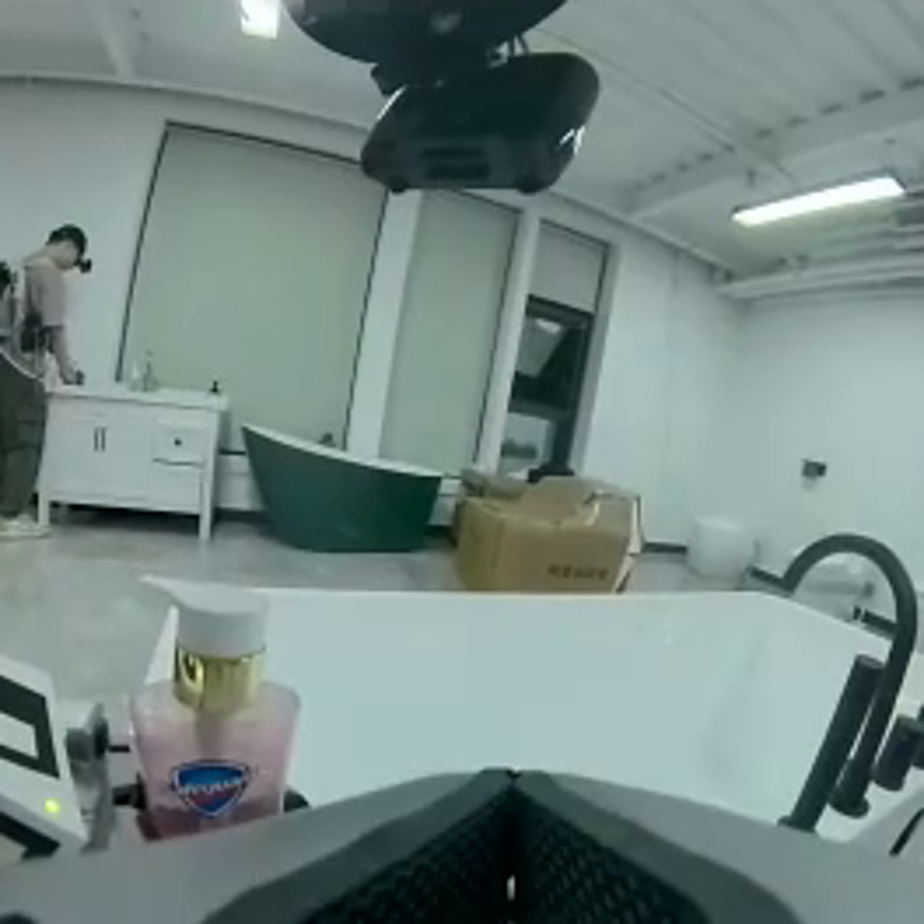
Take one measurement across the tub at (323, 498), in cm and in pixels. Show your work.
Physical size ≈ 106.8 cm
Edge pixels: (258, 482), (428, 524)
Apparent size = √((428 − 258)² + (524 − 482)²) = 175 px
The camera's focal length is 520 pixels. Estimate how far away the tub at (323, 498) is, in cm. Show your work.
Depth = focal length × physical size / apparent size = 520 × 106.8 / 175 = 317.3 cm
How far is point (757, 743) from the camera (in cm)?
120.4
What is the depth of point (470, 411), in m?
4.011
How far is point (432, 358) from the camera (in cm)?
377.0
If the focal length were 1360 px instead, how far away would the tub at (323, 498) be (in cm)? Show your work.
Depth = focal length × physical size / apparent size = 1360 × 106.8 / 175 = 830.0 cm
